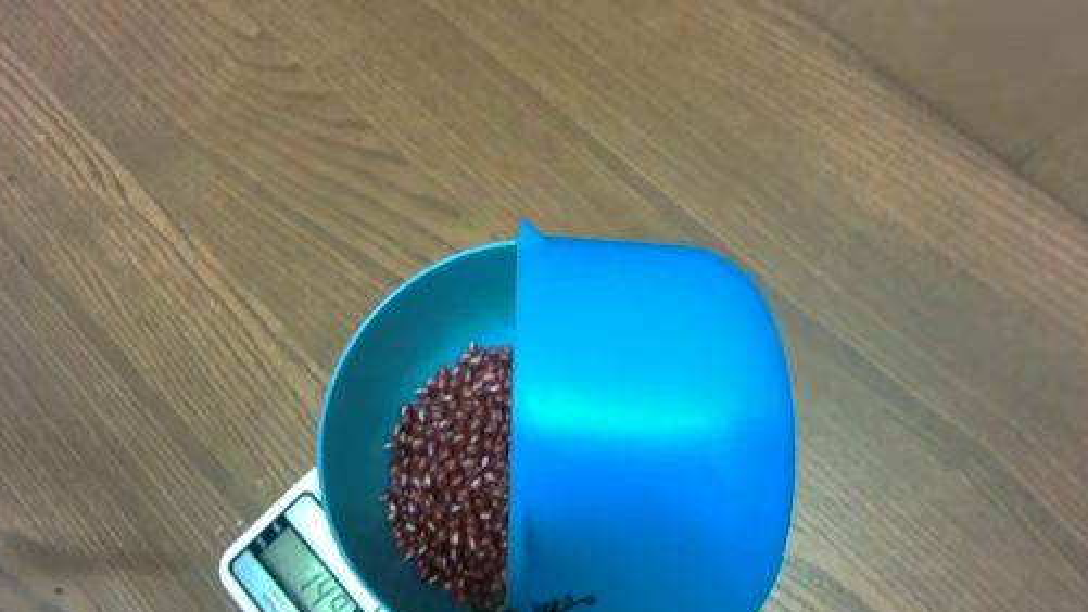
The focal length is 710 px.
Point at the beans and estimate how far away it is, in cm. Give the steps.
Position in the image: (452, 489)
Endpoints: (443, 590), (449, 366)
Apparent span = √((449 − 443)² + (590 − 366)²) = 224 px
Actual span ≈ 10.1 cm
Distance = focal length × actual span / apparent span = 710 × 10.1 / 224 = 32.0 cm
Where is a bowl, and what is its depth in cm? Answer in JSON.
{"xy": [365, 402], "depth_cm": 29.9}
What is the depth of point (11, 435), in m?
0.376
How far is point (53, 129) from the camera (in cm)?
42.8
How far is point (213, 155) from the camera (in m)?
0.421
